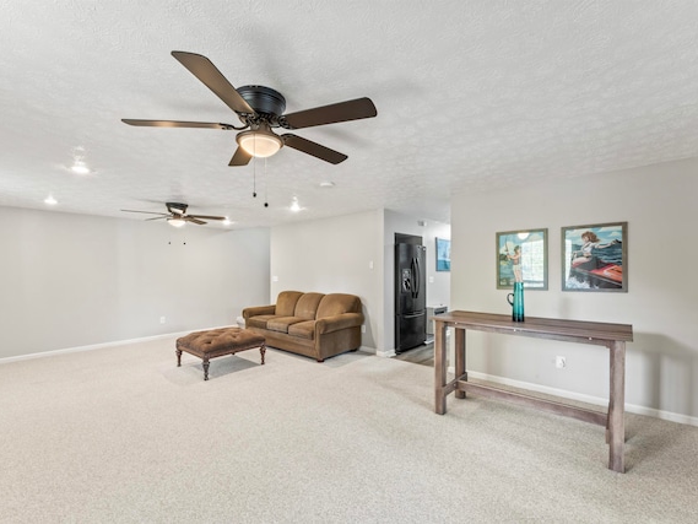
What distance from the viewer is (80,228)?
5.70 m

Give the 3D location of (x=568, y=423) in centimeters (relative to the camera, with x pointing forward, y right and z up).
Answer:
(296, 194, -143)

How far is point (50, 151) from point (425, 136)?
3037mm

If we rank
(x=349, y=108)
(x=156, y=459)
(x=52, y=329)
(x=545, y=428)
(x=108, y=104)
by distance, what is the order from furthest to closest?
1. (x=52, y=329)
2. (x=545, y=428)
3. (x=156, y=459)
4. (x=108, y=104)
5. (x=349, y=108)

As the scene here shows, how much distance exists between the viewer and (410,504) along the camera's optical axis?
1959 millimetres

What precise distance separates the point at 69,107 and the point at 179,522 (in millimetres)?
2487

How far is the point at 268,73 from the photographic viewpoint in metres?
1.67

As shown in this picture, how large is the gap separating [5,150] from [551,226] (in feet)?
16.8

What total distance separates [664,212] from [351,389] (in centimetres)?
352

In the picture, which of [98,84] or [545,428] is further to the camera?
[545,428]

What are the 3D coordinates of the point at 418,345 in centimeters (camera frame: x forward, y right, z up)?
(597, 125, -150)

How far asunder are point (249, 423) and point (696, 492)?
3158 millimetres

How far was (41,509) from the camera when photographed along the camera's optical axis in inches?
75.7

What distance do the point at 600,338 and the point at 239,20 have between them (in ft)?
9.26

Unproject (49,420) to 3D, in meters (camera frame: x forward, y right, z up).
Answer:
(3.04, -2.74, -1.45)

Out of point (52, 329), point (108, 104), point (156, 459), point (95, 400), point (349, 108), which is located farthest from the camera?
point (52, 329)

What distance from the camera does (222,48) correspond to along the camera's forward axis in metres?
1.50

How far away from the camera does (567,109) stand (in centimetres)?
207

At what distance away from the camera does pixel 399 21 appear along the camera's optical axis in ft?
4.43

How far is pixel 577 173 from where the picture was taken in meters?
3.41

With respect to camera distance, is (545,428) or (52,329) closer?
(545,428)

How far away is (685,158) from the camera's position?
298 centimetres

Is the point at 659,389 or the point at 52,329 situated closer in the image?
the point at 659,389
